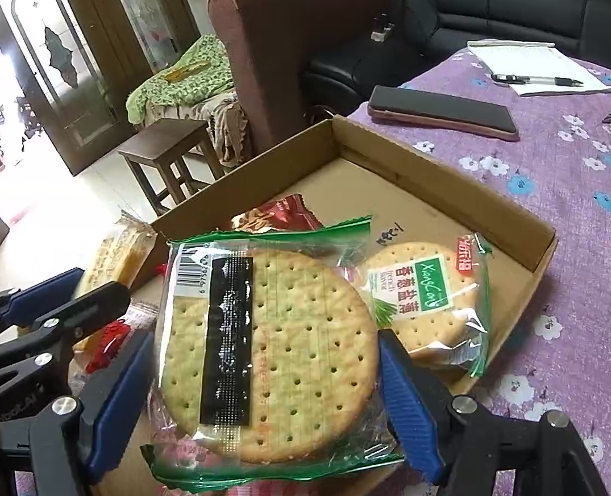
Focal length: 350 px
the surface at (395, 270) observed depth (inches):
7.2
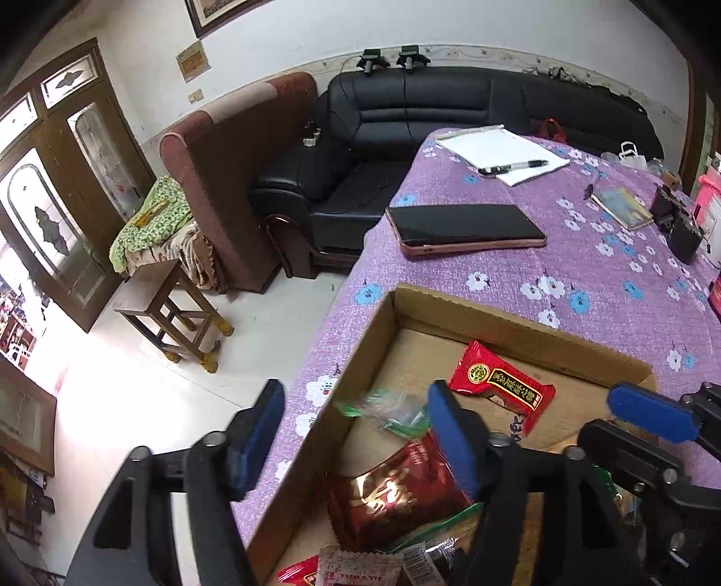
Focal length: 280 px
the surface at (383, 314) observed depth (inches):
6.6
